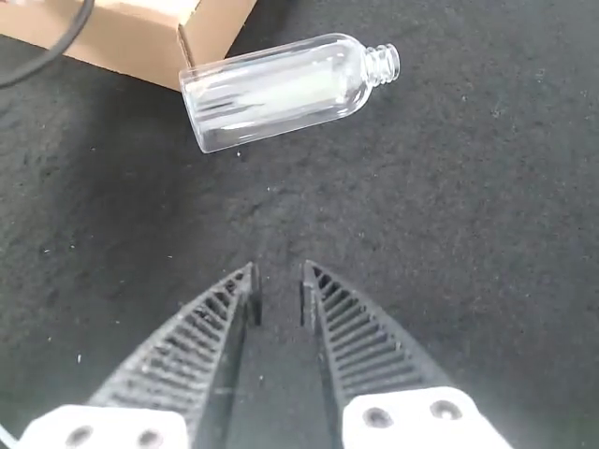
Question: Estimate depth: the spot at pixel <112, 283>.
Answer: 20.3 cm

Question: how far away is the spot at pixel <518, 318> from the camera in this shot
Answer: 19.6 cm

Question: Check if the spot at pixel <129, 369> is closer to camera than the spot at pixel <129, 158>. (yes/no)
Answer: Yes

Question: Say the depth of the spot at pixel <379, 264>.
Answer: 20.6 cm

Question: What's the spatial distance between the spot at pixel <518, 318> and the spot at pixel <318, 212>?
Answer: 10.6 cm

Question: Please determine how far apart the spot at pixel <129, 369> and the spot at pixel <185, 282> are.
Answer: 10.3 cm

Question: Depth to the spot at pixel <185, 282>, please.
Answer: 20.3 cm

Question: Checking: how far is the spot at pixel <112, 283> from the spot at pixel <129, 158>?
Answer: 6.9 cm

